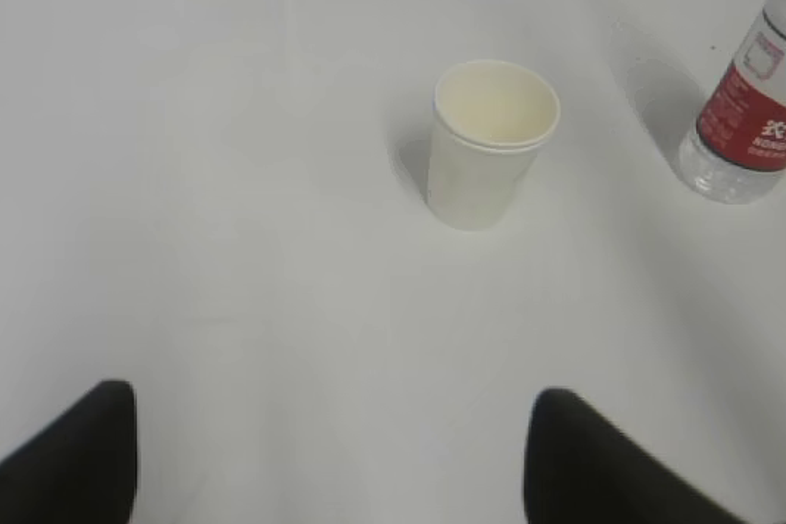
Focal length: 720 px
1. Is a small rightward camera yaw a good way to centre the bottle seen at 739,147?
yes
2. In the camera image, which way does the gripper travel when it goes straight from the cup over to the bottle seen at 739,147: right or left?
right
